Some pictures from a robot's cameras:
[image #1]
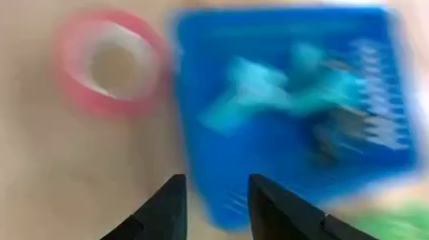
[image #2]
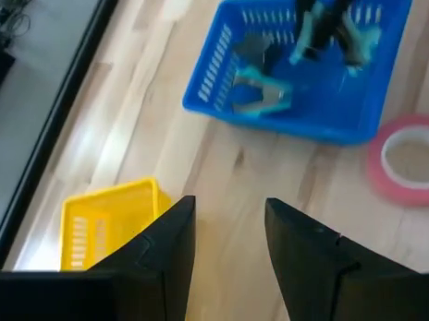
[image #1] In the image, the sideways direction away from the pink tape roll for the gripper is right.
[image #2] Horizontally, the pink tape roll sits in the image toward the right.
